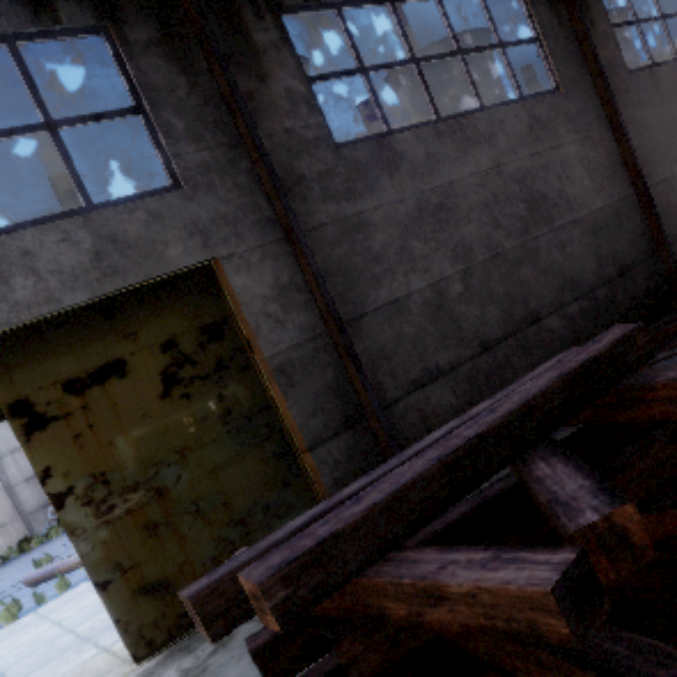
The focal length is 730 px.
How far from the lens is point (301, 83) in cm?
1066

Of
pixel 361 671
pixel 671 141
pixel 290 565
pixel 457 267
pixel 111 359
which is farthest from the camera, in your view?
pixel 671 141

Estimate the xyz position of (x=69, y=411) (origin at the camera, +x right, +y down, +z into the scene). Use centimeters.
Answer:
(-286, 83, 847)

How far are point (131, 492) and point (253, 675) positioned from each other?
2820 mm

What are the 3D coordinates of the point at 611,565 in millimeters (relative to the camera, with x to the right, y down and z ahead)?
(964, 798, 2429)

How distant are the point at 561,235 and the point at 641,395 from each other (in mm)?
9670

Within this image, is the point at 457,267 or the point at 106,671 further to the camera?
the point at 457,267

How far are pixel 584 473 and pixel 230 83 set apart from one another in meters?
8.17

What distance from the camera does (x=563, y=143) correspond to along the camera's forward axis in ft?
44.1

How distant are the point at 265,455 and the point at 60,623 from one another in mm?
5385

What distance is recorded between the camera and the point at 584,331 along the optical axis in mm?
12764

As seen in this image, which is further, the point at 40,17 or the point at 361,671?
the point at 40,17

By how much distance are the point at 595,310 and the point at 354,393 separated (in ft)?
18.1

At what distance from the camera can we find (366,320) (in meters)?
10.4

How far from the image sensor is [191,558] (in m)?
8.78

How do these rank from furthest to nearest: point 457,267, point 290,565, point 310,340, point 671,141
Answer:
point 671,141 > point 457,267 > point 310,340 > point 290,565

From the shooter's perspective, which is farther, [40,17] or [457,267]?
[457,267]

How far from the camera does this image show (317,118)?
10.7m

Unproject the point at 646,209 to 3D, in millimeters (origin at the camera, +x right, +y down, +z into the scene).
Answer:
(6278, -2587, 14309)

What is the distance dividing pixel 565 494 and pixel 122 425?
679cm

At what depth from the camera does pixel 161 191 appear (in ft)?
30.7

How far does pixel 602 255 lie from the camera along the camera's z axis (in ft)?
44.1

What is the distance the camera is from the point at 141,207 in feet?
29.9
